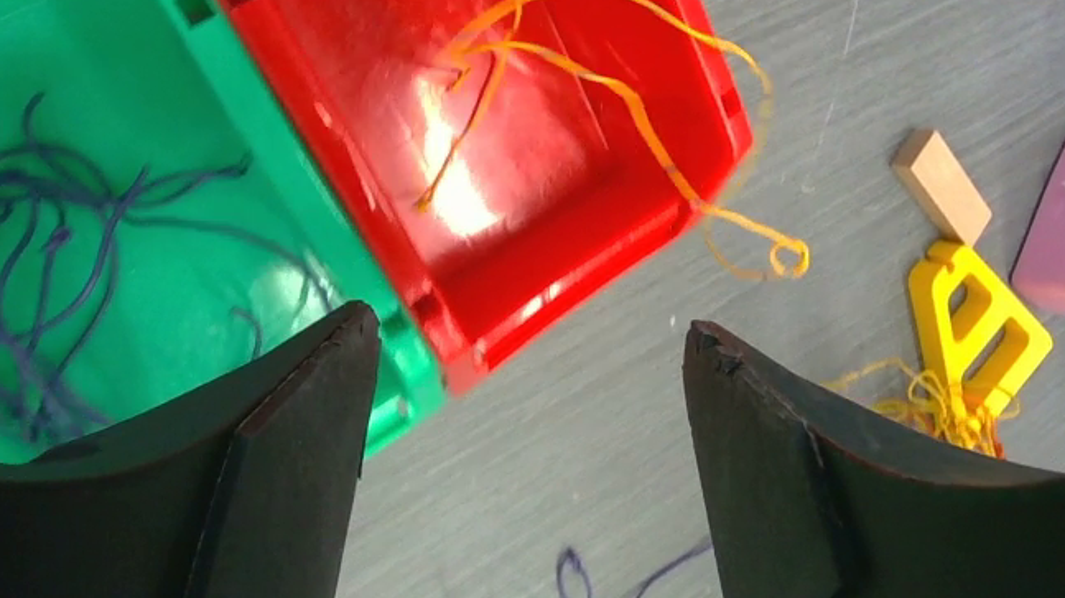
The width across the wooden block works out to 1 inch.
